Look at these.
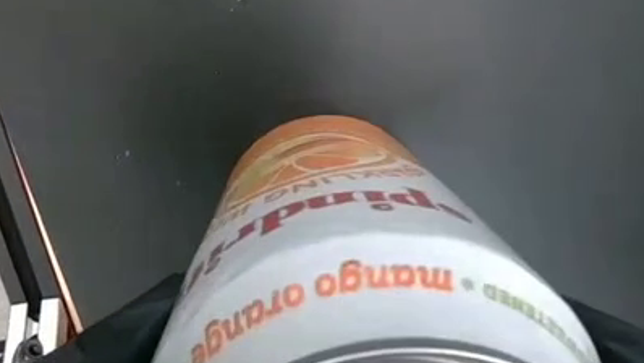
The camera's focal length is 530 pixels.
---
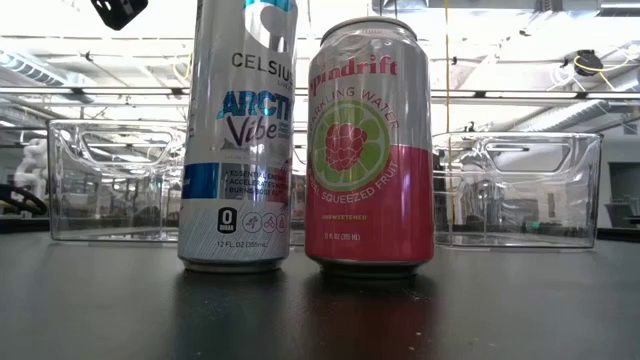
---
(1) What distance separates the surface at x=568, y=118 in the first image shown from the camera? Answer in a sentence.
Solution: The surface at x=568, y=118 in the first image shown is at a depth of 17.0 cm.
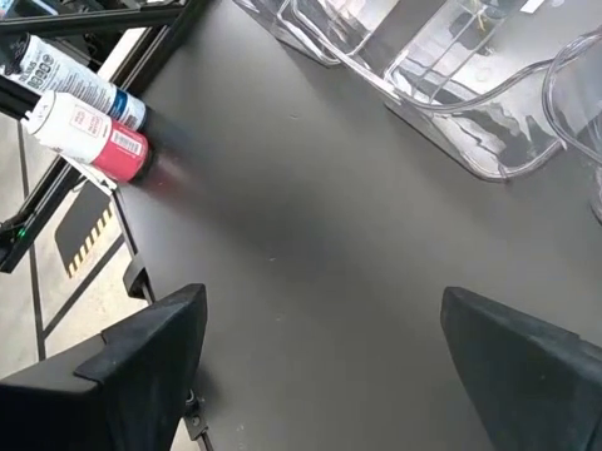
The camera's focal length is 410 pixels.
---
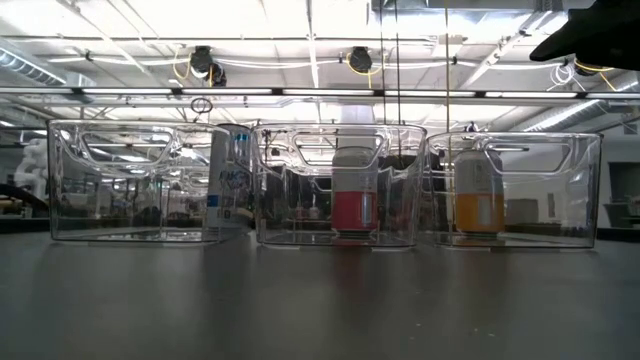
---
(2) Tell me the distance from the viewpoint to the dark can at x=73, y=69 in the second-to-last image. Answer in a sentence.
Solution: The picture puts the dark can at x=73, y=69 in the second-to-last image at a depth of 45.7 cm.
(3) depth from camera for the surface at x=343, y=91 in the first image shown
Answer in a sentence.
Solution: The camera is separated from the surface at x=343, y=91 in the first image shown by 16.4 cm.
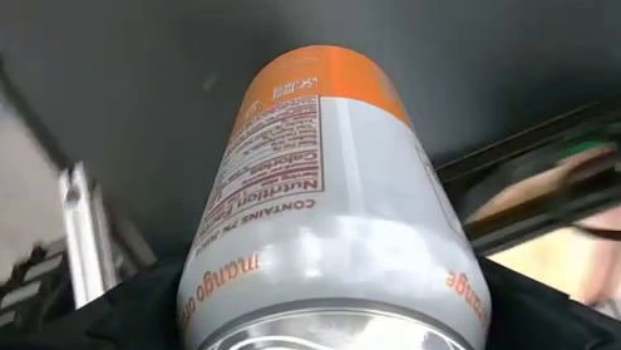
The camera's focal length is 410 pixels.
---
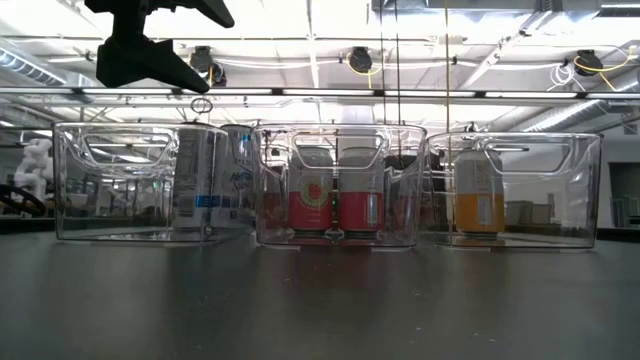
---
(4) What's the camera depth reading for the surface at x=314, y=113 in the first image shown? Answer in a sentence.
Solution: The surface at x=314, y=113 in the first image shown is at a depth of 16.5 cm.
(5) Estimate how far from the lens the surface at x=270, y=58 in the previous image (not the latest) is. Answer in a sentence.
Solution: The picture puts the surface at x=270, y=58 in the previous image (not the latest) at a depth of 24.6 cm.
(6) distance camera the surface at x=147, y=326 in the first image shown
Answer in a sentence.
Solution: As far as I can tell, the surface at x=147, y=326 in the first image shown is 7.8 cm from the camera.
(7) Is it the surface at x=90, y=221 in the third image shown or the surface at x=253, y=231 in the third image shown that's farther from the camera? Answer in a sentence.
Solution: Given the surface at x=90, y=221 in the third image shown and the surface at x=253, y=231 in the third image shown, the farther one from the lens is the surface at x=90, y=221 in the third image shown.
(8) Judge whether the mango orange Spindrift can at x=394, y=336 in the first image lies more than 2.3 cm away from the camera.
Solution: Yep.
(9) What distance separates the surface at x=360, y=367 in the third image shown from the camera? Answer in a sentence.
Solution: The surface at x=360, y=367 in the third image shown appears at a camera distance of 26.7 cm.
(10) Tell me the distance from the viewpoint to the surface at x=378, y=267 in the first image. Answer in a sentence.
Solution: As far as I can tell, the surface at x=378, y=267 in the first image is 6.3 cm from the camera.
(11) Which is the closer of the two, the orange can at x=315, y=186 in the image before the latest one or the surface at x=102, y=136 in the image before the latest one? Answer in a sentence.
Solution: Of the orange can at x=315, y=186 in the image before the latest one and the surface at x=102, y=136 in the image before the latest one, the shallower in depth is the orange can at x=315, y=186 in the image before the latest one.
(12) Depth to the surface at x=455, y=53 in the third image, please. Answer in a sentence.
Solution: The z-distance from the camera to the surface at x=455, y=53 in the third image is 30.1 cm.
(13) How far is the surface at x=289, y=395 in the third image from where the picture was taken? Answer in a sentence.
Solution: The estimated depth of the surface at x=289, y=395 in the third image from the camera is 29.0 cm.
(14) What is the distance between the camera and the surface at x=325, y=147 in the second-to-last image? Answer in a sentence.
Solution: Along the camera's viewing axis, the surface at x=325, y=147 in the second-to-last image is 8.8 cm out.
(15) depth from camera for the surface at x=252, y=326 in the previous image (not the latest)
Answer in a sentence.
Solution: The distance between the lens and the surface at x=252, y=326 in the previous image (not the latest) is 6.6 cm.
